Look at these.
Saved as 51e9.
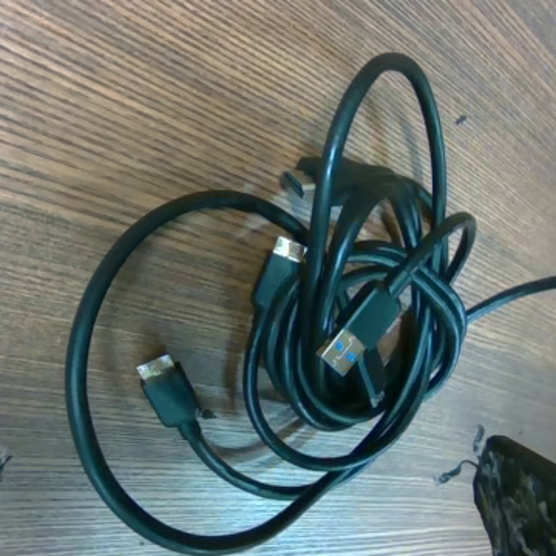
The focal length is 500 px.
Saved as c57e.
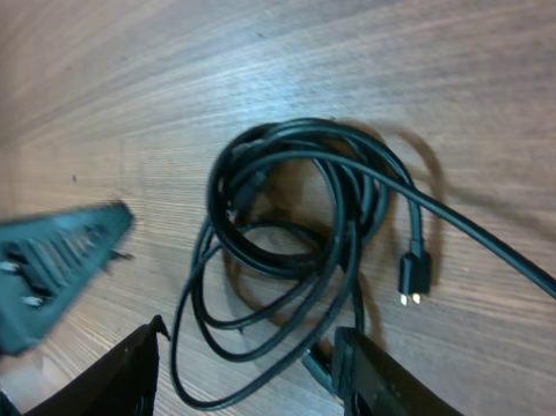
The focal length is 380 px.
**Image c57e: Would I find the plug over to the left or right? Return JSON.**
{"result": "right"}

